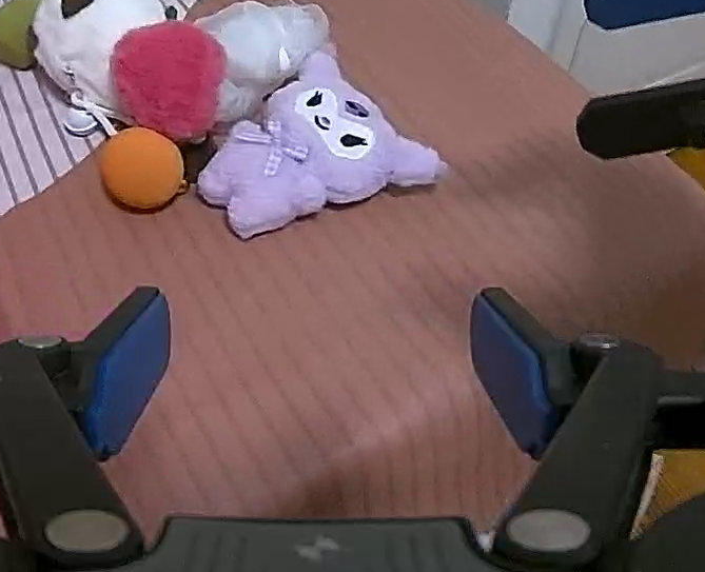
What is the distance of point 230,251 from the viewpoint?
38.0 cm

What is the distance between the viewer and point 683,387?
0.315 feet

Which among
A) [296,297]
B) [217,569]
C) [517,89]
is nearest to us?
[217,569]

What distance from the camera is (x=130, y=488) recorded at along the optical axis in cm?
30.0

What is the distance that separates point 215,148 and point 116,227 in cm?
7.3

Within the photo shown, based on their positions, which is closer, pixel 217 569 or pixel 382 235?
pixel 217 569

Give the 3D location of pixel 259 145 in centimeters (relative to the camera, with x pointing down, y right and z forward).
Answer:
(-6.9, -4.6, 38.3)

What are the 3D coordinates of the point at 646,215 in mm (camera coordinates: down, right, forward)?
(-35, 167, 425)

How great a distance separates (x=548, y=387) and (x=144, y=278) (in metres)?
0.287

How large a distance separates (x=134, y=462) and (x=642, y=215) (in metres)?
0.297

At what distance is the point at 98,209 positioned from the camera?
38.8cm

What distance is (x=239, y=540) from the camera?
6.5 cm

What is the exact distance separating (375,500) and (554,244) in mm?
165

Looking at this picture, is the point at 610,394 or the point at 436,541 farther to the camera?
the point at 610,394

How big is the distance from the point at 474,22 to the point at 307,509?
368mm

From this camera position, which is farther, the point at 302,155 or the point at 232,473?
the point at 302,155

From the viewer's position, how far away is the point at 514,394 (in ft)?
0.384

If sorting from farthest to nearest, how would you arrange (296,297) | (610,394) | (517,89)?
1. (517,89)
2. (296,297)
3. (610,394)

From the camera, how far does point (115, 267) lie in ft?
1.203

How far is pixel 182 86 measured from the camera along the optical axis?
1.197 ft

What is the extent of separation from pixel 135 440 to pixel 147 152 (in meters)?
0.140

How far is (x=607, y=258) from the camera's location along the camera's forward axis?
15.82 inches

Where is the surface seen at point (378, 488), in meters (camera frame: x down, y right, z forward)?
(0.087, 0.012, 0.329)
